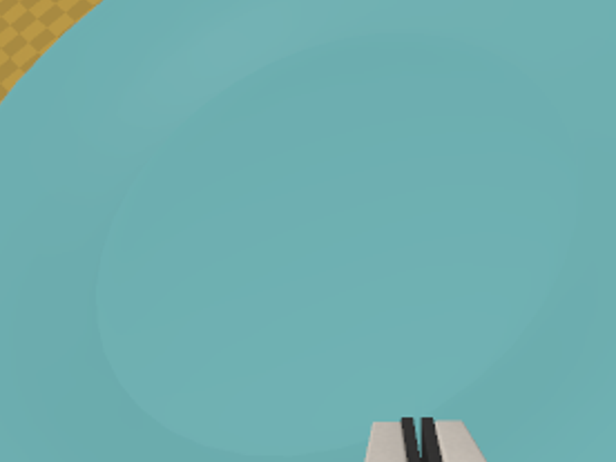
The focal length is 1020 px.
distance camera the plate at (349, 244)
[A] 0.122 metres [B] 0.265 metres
[B] 0.265 metres
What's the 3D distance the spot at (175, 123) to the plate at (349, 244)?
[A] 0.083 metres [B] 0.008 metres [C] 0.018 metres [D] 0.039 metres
[A] 0.083 metres
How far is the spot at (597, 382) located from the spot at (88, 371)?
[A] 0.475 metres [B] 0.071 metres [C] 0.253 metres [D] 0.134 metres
[D] 0.134 metres
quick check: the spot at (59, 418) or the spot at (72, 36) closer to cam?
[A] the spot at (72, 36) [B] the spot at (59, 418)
[B] the spot at (59, 418)
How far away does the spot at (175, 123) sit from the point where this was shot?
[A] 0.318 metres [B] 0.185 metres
[A] 0.318 metres
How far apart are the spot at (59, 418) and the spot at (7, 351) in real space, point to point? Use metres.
0.029 metres
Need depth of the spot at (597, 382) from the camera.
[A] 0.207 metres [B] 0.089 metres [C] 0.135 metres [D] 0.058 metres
[A] 0.207 metres
